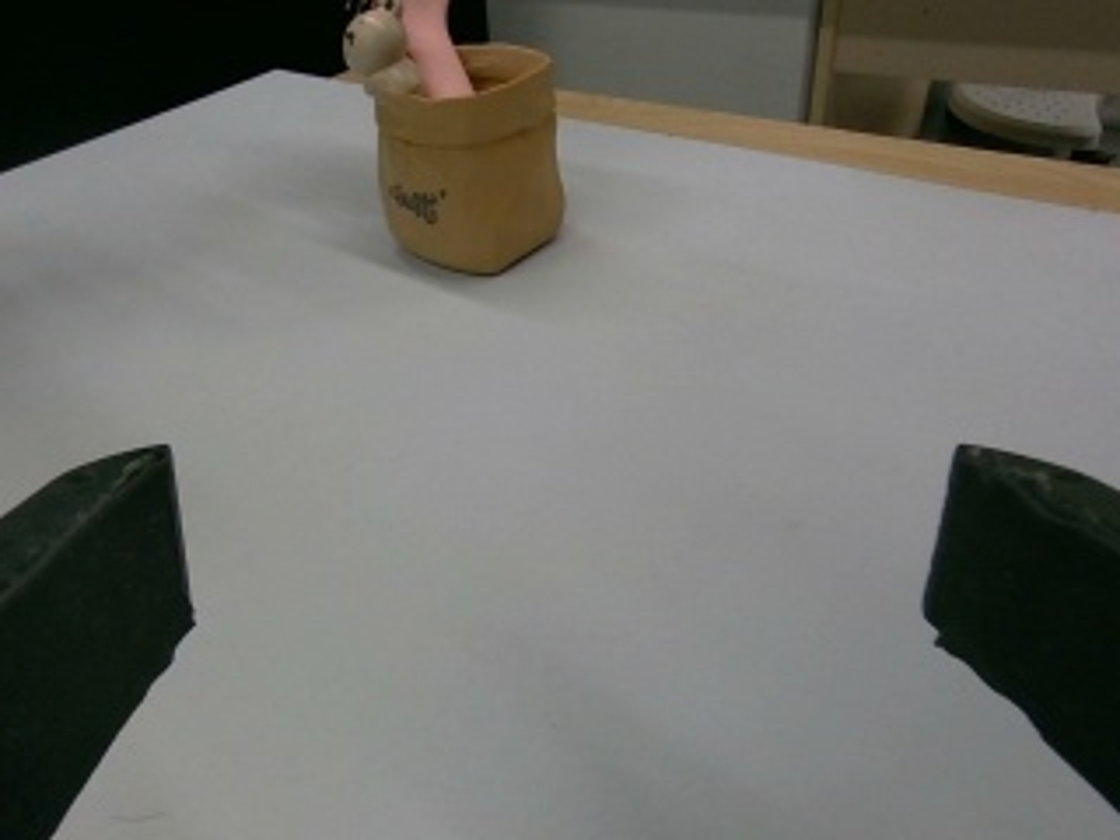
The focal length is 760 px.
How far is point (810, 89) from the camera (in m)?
1.338
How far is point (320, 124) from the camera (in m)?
0.532
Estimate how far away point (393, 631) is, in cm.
19.7
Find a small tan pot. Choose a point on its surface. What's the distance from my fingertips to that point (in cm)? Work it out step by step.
Where the fingertips would meet: pixel (544, 478), depth ≈ 11.2 cm
Small tan pot: pixel (467, 148), depth ≈ 29.6 cm
Forward = object depth - fingertip depth = 29.6 - 11.2 = 18.4 cm
Right of the fingertips ≈ -1.5 cm
Down from the fingertips ≈ -11.5 cm
Total distance = sqrt(forward^2 + right^2 + down^2) = sqrt(18.4^2 + (-1.5)^2 + (-11.5)^2) = 21.7 cm
